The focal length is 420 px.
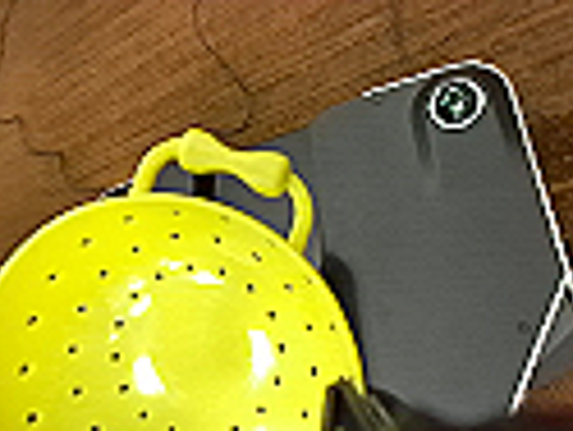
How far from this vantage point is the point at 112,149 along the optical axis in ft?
3.331

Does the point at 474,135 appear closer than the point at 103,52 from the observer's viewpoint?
Yes

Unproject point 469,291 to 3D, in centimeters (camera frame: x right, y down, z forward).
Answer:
(17.4, 7.2, 38.9)

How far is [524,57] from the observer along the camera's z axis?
583mm

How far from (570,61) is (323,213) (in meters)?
0.426

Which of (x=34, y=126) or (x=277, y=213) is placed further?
(x=34, y=126)

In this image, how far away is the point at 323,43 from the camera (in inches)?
31.54

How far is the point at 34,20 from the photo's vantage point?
1.197m

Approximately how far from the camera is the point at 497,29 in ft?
2.080

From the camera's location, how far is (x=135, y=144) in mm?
995

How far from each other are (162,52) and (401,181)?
0.738 meters

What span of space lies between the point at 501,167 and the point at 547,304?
5.38 inches

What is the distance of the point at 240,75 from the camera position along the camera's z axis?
869 mm

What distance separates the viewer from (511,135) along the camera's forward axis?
1.346ft

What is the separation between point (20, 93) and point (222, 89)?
26.38 inches

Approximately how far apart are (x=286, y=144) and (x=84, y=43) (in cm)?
78.5

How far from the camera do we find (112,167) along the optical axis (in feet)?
3.318

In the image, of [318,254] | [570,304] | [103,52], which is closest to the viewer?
[570,304]

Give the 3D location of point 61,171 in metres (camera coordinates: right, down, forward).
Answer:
(-0.581, -0.113, 1.087)

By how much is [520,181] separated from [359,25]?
0.498m

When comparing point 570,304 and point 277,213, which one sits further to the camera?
point 277,213

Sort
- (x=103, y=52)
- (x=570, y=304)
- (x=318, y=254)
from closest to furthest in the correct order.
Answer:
1. (x=570, y=304)
2. (x=318, y=254)
3. (x=103, y=52)

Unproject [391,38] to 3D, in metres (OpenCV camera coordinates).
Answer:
(0.190, -0.318, 0.740)
